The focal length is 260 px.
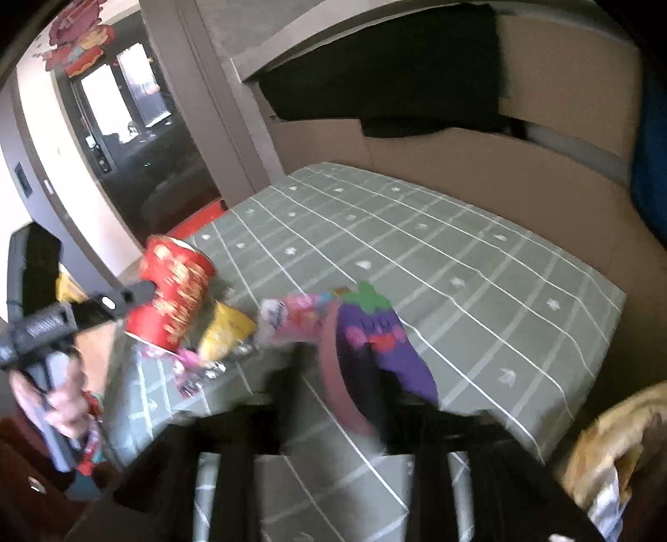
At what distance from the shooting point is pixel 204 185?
1.280 m

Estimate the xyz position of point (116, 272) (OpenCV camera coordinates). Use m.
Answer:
(-1.851, -0.091, 1.635)

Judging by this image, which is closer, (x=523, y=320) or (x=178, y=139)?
(x=523, y=320)

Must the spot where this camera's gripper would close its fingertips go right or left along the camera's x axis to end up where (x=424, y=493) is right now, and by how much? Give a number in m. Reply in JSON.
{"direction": "right", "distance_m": 0.021}

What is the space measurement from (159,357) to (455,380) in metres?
0.320

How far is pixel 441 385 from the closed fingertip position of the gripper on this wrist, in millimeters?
102

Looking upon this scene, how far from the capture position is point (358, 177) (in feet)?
1.477

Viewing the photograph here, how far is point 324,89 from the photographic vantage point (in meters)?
0.393

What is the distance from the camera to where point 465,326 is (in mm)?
200

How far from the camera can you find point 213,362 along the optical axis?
0.720ft

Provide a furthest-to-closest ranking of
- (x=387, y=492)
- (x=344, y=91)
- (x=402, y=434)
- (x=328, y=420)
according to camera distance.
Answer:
(x=344, y=91) > (x=328, y=420) > (x=387, y=492) > (x=402, y=434)

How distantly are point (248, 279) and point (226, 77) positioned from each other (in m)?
0.737

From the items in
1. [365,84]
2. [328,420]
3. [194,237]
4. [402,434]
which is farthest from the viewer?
[194,237]

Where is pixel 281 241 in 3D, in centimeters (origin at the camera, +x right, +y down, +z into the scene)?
(-7.2, -5.9, 35.8)

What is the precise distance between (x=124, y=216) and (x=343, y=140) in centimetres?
199.3

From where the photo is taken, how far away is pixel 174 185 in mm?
1205

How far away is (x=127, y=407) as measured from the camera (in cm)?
20.8

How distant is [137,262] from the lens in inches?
68.12

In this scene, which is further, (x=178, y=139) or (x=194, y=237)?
(x=178, y=139)

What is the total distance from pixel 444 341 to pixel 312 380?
4.52 inches

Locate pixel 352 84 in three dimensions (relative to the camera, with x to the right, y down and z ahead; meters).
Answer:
(0.034, -0.330, 0.333)

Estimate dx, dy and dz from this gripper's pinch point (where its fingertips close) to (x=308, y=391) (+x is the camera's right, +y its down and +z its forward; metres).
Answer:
(-0.020, 0.053, 0.067)

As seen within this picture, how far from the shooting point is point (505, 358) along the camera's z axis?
0.168 m

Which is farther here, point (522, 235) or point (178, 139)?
point (178, 139)

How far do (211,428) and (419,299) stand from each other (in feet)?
0.680

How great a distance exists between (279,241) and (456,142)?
0.286 metres

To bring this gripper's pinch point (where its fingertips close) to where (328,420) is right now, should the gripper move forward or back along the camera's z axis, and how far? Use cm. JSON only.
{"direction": "forward", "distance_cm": 4.6}
